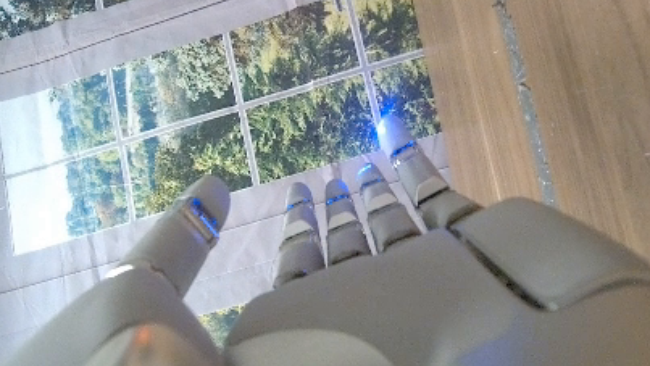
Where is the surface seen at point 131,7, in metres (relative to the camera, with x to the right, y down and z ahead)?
(-0.312, -0.262, 0.587)

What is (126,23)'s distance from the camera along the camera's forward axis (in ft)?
1.918

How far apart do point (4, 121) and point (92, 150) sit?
6.39 inches

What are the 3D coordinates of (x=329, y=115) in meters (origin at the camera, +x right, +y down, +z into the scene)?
(0.008, -0.093, 0.534)

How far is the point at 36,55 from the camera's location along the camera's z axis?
23.59 inches

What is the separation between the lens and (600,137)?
18.5cm

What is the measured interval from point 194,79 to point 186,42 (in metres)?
0.058

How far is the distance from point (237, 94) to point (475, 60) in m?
0.351

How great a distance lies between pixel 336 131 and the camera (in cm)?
53.1

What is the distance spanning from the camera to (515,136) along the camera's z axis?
285 mm

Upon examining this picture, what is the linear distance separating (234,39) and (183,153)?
18.1 cm

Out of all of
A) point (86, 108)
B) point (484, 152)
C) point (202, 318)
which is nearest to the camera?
point (484, 152)

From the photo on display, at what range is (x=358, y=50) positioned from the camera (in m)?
0.536

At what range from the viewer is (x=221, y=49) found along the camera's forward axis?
561 millimetres

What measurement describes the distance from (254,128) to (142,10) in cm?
26.2

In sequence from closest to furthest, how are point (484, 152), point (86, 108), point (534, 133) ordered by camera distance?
1. point (534, 133)
2. point (484, 152)
3. point (86, 108)

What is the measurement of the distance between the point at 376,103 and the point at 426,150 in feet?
0.315

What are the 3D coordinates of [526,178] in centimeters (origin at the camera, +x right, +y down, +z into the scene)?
(15.8, -0.4, 27.9)

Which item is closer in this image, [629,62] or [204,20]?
[629,62]

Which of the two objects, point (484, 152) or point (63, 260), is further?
point (63, 260)

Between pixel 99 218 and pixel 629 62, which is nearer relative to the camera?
pixel 629 62

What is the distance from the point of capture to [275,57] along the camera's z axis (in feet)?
1.806

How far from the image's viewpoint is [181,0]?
577 mm
